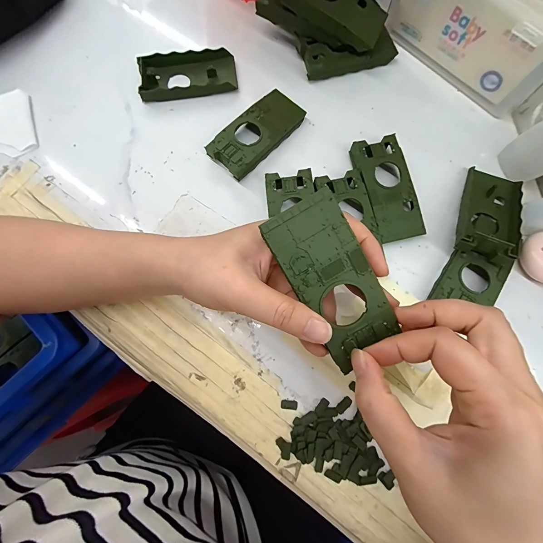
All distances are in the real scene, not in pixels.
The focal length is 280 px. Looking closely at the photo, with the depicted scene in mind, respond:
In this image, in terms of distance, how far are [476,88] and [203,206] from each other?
320 mm

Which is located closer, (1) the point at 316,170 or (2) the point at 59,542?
(2) the point at 59,542

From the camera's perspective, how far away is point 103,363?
0.407m

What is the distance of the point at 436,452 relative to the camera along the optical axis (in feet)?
0.428

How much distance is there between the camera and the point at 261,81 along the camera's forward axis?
12.56 inches

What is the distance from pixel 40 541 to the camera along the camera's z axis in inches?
6.29

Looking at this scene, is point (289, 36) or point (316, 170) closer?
point (316, 170)

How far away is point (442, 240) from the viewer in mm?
278

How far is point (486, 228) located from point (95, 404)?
0.734 metres

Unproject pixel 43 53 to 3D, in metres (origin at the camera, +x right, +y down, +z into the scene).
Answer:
(-0.260, -0.249, 0.323)

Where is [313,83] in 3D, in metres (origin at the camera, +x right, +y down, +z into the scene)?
(0.047, -0.211, 0.318)

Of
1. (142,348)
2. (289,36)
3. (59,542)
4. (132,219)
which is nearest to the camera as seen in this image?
(59,542)

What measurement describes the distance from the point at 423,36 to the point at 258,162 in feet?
0.758

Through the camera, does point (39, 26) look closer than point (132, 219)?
No

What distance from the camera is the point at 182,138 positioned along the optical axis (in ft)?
0.999

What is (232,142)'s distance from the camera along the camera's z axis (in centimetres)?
28.0

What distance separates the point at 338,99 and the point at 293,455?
0.359 metres

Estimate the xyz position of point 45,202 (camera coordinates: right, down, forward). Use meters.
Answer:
(-0.229, -0.070, 0.287)

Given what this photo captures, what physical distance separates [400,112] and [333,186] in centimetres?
13.0

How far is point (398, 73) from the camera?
0.318 meters

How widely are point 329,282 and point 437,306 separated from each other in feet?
0.202

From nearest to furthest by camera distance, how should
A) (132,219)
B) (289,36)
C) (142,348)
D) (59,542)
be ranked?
(59,542) → (142,348) → (132,219) → (289,36)

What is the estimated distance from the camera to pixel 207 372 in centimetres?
25.3
